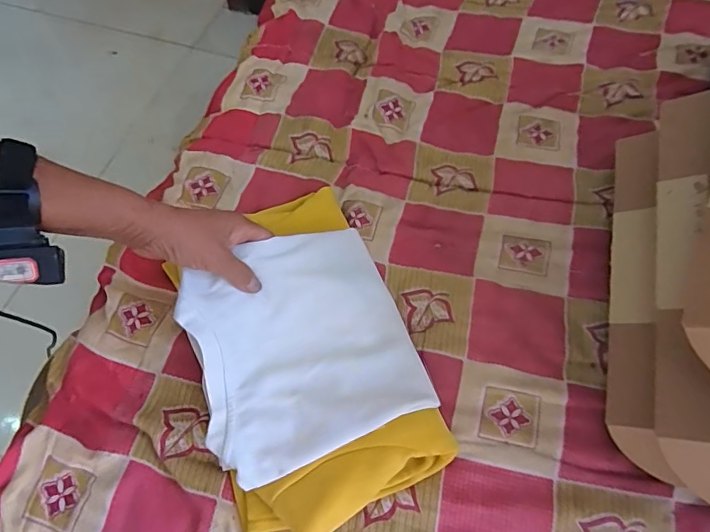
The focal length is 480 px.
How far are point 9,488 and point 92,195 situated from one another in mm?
309

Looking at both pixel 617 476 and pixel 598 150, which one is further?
pixel 598 150

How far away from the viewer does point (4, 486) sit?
18.28 inches

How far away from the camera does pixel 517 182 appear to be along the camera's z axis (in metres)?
0.614

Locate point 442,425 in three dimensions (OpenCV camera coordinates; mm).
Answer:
(81, 149, 451)

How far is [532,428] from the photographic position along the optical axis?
0.481m

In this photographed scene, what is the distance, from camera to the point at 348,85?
67.9 centimetres

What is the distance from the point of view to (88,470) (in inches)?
18.33

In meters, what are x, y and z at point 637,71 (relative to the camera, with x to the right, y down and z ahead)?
(0.406, -0.280, 0.695)

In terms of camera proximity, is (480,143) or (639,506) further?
(480,143)

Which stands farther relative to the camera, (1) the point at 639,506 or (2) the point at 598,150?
(2) the point at 598,150

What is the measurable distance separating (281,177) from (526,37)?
17.34 inches

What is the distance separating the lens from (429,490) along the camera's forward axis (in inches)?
18.12

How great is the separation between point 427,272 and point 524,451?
21.4 cm

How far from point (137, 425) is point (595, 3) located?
0.878 m

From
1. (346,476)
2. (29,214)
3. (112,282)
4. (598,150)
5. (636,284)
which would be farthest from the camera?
(598,150)

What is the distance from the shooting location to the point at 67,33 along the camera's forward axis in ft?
5.367

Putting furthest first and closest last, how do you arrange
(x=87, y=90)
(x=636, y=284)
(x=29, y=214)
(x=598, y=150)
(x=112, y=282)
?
(x=87, y=90)
(x=598, y=150)
(x=112, y=282)
(x=636, y=284)
(x=29, y=214)

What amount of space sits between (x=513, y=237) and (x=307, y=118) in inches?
12.20

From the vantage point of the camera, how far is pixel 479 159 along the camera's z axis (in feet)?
2.080

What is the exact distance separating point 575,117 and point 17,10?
191.0cm

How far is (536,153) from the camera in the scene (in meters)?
0.634

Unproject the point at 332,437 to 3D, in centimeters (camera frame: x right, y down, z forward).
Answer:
(-2.1, 15.7, 44.2)
